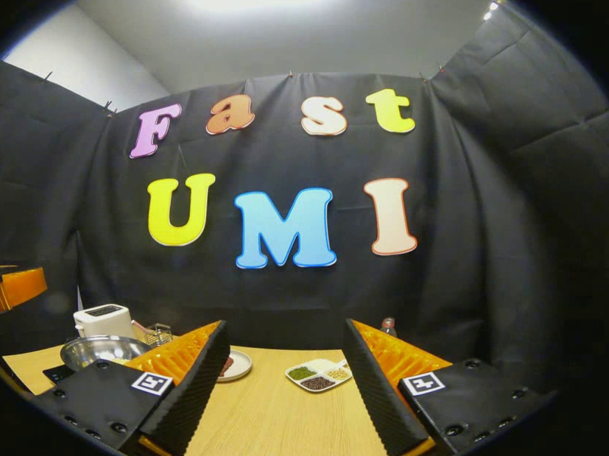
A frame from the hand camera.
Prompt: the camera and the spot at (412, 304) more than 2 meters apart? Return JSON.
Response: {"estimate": false}

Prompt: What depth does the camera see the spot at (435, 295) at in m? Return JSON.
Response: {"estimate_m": 0.726}

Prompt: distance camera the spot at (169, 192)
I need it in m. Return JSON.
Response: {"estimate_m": 0.872}

